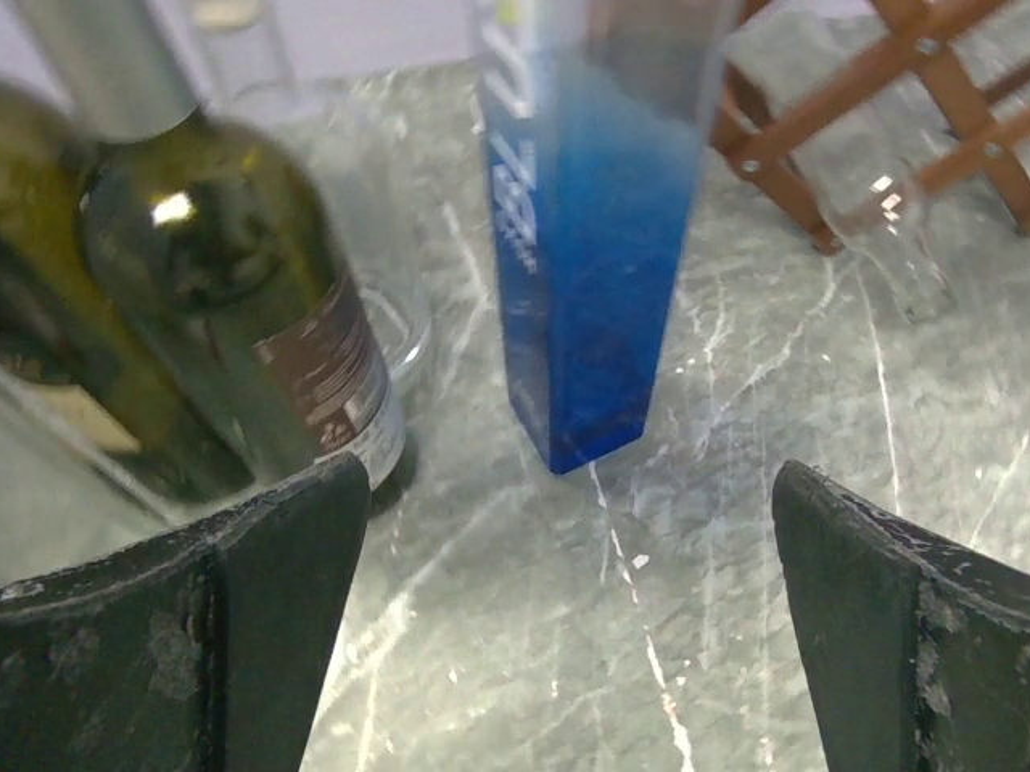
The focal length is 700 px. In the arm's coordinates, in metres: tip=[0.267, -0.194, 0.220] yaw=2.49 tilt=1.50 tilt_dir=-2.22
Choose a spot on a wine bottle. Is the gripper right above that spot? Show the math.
Wine bottle: pixel (216, 264)
Spot straight below the gripper: (545, 689)
Offset right in the image ≈ -0.106 m
Offset up in the image ≈ 0.075 m
Image right, in the arm's axes = (cos(yaw), sin(yaw)) = (cos(2.49), sin(2.49)) = (-0.795, 0.606)
Image up, in the arm's axes = (-sin(yaw), cos(yaw)) = (-0.606, -0.795)
Move = offset right × image right + offset up × image up = -0.106 × (-0.795, 0.606) + 0.075 × (-0.606, -0.795) = (0.039, -0.124) m
New position = tip + move = (0.267, -0.194) + (0.039, -0.124) = (0.306, -0.318) m
Distance to move = √(0.039² + (-0.124)²) = 0.130 m
Lined up (within 0.02 m)? 0.130 ≥ 0.02, so no
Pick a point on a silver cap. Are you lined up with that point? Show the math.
Silver cap: pixel (98, 36)
Spot straight below the gripper: (545, 689)
Offset right in the image ≈ -0.114 m
Offset up in the image ≈ 0.085 m
Image right, in the arm's axes = (cos(yaw), sin(yaw)) = (cos(2.49), sin(2.49)) = (-0.795, 0.606)
Image up, in the arm's axes = (-sin(yaw), cos(yaw)) = (-0.606, -0.795)
Move = offset right × image right + offset up × image up = -0.114 × (-0.795, 0.606) + 0.085 × (-0.606, -0.795) = (0.039, -0.137) m
New position = tip + move = (0.267, -0.194) + (0.039, -0.137) = (0.306, -0.331) m
Distance to move = √(0.039² + (-0.137)²) = 0.142 m
Lined up (within 0.02 m)? 0.142 ≥ 0.02, so no
